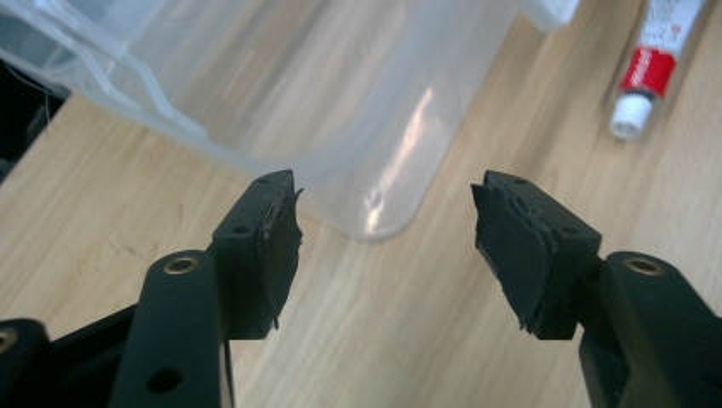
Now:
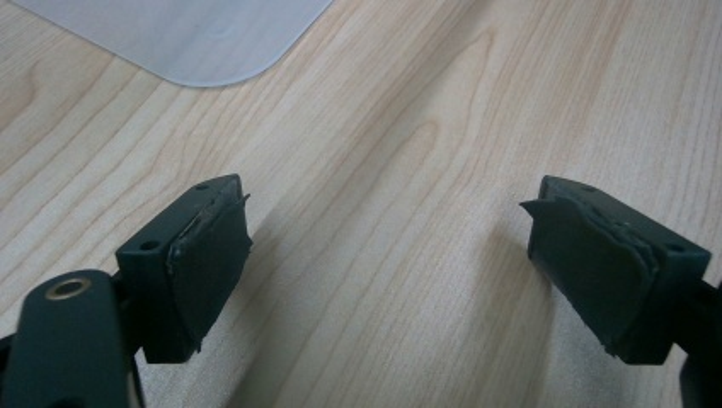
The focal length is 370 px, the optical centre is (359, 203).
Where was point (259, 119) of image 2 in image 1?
[408, 260]
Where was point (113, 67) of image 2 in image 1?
[320, 233]
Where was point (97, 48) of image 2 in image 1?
[309, 219]
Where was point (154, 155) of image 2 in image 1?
[356, 288]
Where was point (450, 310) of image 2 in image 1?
[536, 379]
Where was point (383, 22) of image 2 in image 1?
[476, 176]
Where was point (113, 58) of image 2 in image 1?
[320, 226]
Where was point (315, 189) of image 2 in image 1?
[448, 305]
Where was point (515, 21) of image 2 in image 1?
[572, 159]
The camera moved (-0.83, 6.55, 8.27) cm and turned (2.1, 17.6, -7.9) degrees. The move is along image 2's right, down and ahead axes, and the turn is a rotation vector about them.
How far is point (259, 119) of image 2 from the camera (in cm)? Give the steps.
In image 1: (408, 260)
Lens distortion: small
With the camera's turn undone = (408, 260) rotated by (-2.1, -17.6, 7.9) degrees = (284, 273)
Disparity in y = 273 - 119 = 154 px
Pixels from centre = 273 - 203 = 70 px
Depth = (focal length * move down - pixels from centre * move ahead) / disparity = (370 * 6.55 - 70 * 8.27) / 154 = (2423.5 - 578.9) / 154 = 1844.6 / 154 = 12.0 cm
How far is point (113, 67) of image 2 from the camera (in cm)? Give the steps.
In image 1: (320, 233)
Lens distortion: small
With the camera's turn undone = (320, 233) rotated by (-2.1, -17.6, 7.9) degrees = (192, 235)
Disparity in y = 235 - 67 = 168 px
Pixels from centre = 235 - 203 = 32 px
Depth = (focal length * move down - pixels from centre * move ahead) / disparity = (370 * 6.55 - 32 * 8.27) / 168 = (2423.5 - 264.64) / 168 = 2158.86 / 168 = 12.9 cm
